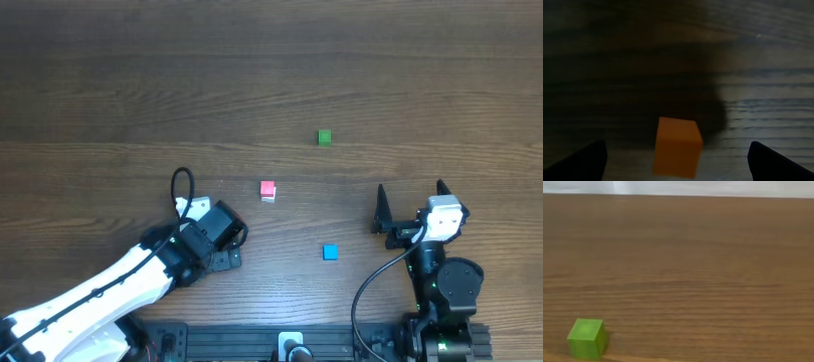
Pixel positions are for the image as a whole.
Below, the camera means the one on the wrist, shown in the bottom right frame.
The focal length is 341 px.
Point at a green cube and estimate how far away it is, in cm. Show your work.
Position in the image: (588, 339)
Edges: (567, 339), (607, 339)
Apparent span = 607 - 567 = 40 px
Physical span ≈ 3.7 cm
Depth = focal length · physical span / apparent span = 341 · 3.7 / 40 = 31.5 cm
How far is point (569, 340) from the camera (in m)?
0.31
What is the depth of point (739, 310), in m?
0.37
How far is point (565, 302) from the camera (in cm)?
38.9
